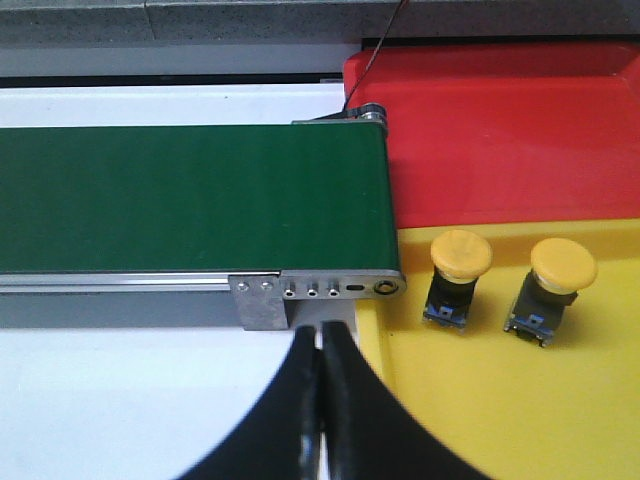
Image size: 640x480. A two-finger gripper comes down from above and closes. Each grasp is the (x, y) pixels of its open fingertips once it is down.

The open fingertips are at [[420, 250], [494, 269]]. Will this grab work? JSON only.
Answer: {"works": true}

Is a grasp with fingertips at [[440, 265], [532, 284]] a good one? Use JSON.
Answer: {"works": false, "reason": "finger_hits_object"}

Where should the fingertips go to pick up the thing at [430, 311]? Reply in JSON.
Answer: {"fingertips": [[410, 264], [499, 291]]}

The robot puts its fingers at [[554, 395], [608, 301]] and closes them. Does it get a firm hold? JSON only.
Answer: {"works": false, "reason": "slips"}

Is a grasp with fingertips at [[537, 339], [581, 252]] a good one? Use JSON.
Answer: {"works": true}

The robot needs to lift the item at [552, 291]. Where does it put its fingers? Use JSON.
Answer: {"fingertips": [[505, 265], [597, 312]]}

